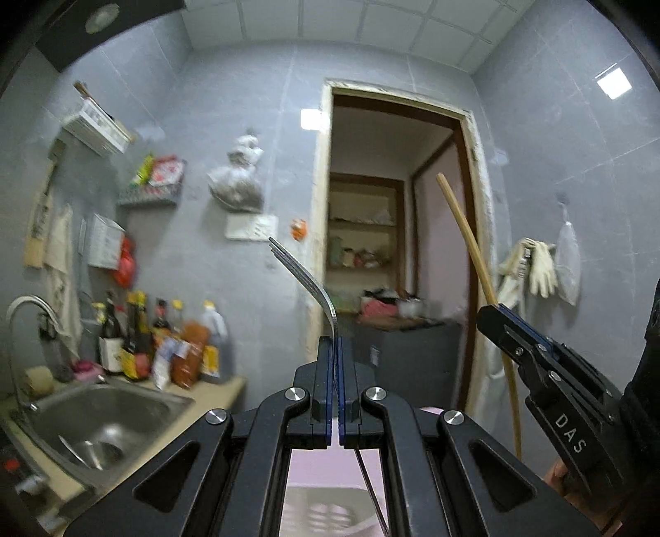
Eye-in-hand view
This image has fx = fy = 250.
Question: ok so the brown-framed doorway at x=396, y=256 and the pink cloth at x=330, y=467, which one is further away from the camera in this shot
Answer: The brown-framed doorway.

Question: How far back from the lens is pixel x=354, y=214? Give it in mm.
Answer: About 2269 millimetres.

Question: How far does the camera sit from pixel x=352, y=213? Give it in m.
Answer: About 2.268 metres.

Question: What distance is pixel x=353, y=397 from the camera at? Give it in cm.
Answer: About 7.8 centimetres.

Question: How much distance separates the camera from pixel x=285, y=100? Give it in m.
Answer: About 0.856 metres.

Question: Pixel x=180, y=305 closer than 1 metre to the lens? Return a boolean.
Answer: True

